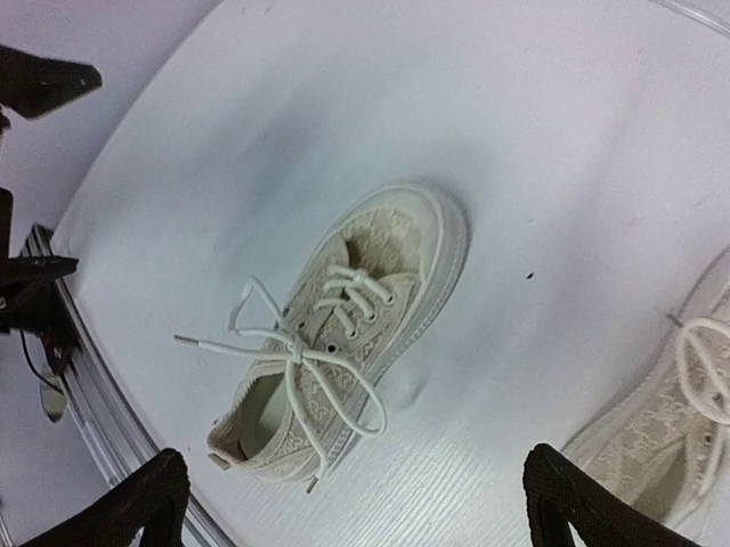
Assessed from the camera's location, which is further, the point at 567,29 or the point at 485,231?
the point at 567,29

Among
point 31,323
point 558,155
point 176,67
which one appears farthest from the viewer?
point 176,67

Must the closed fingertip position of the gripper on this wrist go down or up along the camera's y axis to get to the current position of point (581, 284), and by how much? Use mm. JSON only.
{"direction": "up", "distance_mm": 44}

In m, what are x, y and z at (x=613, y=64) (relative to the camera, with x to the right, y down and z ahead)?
(0.259, -0.213, 0.300)

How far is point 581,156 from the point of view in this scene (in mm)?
290

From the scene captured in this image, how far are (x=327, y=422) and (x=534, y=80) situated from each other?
356 millimetres

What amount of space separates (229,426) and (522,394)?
206 mm

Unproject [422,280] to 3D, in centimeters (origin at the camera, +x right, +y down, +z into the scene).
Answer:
(4.3, 0.4, 25.9)

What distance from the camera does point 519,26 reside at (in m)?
0.353

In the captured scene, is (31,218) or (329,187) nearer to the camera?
(329,187)

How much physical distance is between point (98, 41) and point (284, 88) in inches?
14.24

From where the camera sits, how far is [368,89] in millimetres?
397

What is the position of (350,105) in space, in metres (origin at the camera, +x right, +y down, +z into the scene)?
(-0.007, -0.183, 0.398)

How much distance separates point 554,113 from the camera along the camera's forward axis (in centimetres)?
31.0

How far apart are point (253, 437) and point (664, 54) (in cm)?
52.4

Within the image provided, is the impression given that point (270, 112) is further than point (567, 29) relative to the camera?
Yes

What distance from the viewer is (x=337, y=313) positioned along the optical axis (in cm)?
27.1

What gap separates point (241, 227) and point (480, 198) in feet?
0.793

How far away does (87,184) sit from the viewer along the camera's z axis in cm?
56.5

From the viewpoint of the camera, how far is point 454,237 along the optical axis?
0.981 ft

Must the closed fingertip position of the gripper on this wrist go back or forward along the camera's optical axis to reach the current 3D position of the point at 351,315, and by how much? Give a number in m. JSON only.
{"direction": "forward", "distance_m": 0.175}

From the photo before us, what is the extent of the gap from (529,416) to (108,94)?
0.737 m

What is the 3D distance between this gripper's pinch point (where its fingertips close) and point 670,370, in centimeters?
19.9

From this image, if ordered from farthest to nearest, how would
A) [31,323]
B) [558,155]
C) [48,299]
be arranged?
[48,299] → [31,323] → [558,155]

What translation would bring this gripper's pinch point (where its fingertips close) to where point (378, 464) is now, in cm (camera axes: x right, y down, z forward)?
(1.4, 9.4, 18.4)

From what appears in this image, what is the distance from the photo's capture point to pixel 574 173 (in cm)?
28.8

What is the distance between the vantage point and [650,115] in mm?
272
